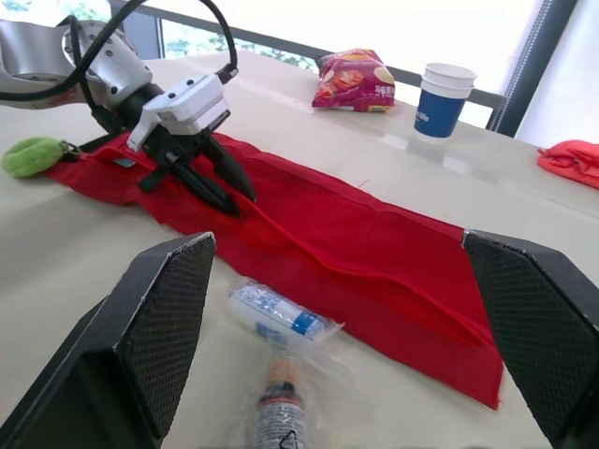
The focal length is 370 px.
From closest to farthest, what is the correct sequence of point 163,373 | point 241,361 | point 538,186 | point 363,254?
point 163,373 → point 241,361 → point 363,254 → point 538,186

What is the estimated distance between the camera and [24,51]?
0.278 meters

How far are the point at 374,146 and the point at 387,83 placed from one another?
0.151 metres

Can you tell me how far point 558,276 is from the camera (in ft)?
0.227

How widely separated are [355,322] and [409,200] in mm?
200

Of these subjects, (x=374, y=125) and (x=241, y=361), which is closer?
(x=241, y=361)

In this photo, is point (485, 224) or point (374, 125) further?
point (374, 125)

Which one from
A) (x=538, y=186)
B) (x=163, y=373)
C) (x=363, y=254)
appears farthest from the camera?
(x=538, y=186)

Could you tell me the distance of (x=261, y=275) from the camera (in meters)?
0.293

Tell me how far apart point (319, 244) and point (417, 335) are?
0.110 m

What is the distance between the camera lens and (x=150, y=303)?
0.214 ft

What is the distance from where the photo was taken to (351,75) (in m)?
0.616

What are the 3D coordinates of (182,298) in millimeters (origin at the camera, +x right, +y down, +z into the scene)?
(-26, 16, 79)

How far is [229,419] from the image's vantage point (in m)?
0.205

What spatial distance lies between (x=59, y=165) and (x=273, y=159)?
0.738ft

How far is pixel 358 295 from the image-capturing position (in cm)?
28.1

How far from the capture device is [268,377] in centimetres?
22.4

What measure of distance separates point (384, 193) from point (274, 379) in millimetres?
267

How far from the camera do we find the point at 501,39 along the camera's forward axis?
28.39 inches

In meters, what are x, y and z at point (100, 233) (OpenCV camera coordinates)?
(-0.177, 0.007, 0.320)

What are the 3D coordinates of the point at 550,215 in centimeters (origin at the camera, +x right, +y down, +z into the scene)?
(29.3, -1.2, 42.9)

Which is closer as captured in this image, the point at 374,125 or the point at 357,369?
the point at 357,369
